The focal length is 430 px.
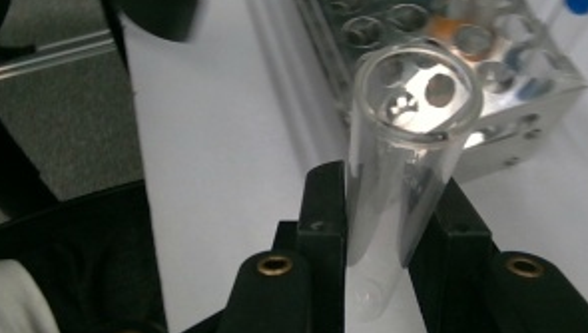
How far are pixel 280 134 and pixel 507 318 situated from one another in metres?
0.223

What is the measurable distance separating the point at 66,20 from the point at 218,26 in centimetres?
122.1

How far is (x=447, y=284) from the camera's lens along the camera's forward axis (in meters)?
0.076

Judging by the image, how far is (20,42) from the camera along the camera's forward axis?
1306 mm

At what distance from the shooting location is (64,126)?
115.1 centimetres

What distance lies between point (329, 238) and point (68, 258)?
0.358 meters

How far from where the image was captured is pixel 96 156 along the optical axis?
1100 mm

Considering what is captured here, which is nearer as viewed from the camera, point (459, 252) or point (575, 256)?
point (459, 252)

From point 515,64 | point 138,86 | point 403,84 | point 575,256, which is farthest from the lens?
point 138,86

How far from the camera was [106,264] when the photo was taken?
1.184 feet

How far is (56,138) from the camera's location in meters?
1.136

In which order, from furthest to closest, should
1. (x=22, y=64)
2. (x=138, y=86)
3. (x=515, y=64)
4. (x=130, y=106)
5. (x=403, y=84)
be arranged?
(x=22, y=64) → (x=130, y=106) → (x=138, y=86) → (x=515, y=64) → (x=403, y=84)

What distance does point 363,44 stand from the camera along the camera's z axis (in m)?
0.204

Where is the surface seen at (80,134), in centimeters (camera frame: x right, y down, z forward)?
(-53.5, -8.1, 113.5)

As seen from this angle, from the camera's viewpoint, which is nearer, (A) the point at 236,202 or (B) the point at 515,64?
(B) the point at 515,64

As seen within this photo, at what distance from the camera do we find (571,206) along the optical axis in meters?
0.231

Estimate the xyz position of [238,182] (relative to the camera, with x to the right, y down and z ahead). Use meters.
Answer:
(-0.033, 0.010, 0.263)

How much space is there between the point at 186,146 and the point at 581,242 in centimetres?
23.6

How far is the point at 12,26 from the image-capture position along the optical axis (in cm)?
134.0

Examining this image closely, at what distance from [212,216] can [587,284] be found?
20.6 cm

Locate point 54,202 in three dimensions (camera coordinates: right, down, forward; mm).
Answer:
(-284, 43, 539)

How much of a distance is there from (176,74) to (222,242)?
0.127 metres

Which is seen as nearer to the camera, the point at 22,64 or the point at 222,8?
the point at 222,8
